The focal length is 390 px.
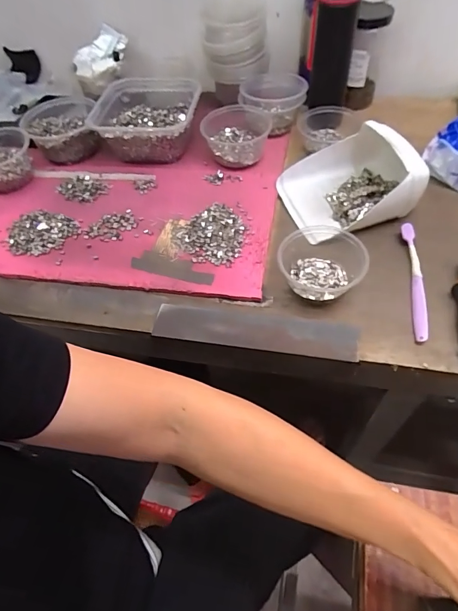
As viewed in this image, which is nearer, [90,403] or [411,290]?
[90,403]

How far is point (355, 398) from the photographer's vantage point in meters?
0.60

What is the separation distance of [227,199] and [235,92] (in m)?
0.24

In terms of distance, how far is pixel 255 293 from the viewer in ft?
1.66

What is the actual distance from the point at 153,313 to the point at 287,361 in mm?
184

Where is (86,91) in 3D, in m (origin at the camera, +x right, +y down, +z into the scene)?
(-0.284, -0.427, 0.786)

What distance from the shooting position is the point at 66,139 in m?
0.65

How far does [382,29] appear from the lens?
0.65m

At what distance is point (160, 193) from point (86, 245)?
150mm

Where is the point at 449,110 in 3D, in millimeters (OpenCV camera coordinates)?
(421, -373, 751)

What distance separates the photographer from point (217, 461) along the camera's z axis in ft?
1.02

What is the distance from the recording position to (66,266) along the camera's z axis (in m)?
0.55

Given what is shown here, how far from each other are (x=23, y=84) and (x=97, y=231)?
506 millimetres

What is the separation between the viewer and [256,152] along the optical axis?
670 mm

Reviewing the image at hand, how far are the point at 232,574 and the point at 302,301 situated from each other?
0.34m

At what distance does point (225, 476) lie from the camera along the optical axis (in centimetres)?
31.2

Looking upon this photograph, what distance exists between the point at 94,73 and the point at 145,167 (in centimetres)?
24.5

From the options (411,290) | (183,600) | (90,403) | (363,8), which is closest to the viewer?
(90,403)

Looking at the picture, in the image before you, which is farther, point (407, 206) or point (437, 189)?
point (437, 189)

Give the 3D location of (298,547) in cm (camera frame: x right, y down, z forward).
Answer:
(9.1, 31.7, 51.0)

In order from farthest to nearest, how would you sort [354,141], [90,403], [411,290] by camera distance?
[354,141] → [411,290] → [90,403]

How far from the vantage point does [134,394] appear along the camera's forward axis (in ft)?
0.96

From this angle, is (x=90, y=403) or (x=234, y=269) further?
(x=234, y=269)
